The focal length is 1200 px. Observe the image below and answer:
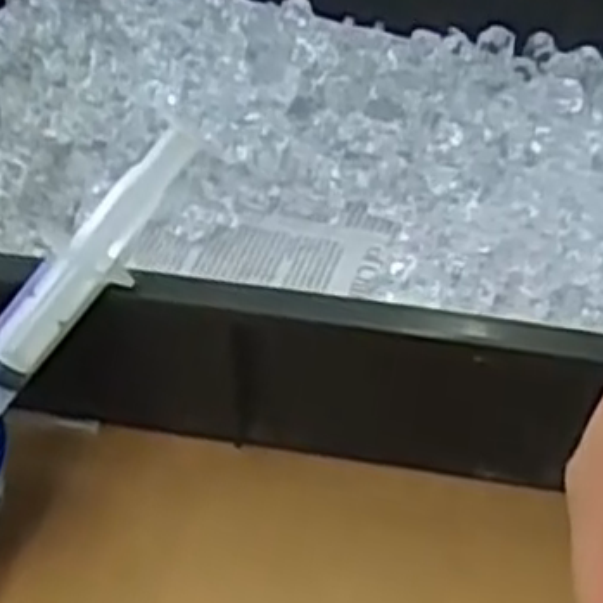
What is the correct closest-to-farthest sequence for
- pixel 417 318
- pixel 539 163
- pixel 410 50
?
pixel 417 318, pixel 539 163, pixel 410 50

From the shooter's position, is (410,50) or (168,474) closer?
(168,474)

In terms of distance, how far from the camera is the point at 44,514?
46.9 centimetres

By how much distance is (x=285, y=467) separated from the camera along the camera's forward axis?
48.0 centimetres

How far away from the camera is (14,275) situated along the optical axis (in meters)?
0.438

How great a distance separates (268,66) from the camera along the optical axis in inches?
24.42

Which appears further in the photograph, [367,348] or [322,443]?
[322,443]

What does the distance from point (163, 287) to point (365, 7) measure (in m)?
0.266

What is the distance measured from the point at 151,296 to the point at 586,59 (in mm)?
289

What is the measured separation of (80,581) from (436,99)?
0.298 meters

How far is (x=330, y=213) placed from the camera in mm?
591

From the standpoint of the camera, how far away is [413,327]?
0.405 m

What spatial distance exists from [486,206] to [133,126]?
0.182 m

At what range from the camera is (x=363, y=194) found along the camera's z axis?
0.593 metres

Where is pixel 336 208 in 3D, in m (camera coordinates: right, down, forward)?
(0.017, -0.046, 0.592)

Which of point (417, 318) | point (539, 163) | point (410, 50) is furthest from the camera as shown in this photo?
point (410, 50)

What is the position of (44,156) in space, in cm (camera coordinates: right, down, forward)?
(-12.6, -7.1, 59.5)

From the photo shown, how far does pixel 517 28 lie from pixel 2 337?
319 millimetres

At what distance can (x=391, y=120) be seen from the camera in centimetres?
60.2

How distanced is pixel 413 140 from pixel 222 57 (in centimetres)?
11.1

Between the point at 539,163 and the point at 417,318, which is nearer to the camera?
the point at 417,318

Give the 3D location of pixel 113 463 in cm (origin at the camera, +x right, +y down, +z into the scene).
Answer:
(-7.5, 6.5, 48.5)

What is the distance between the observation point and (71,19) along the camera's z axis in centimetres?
64.1
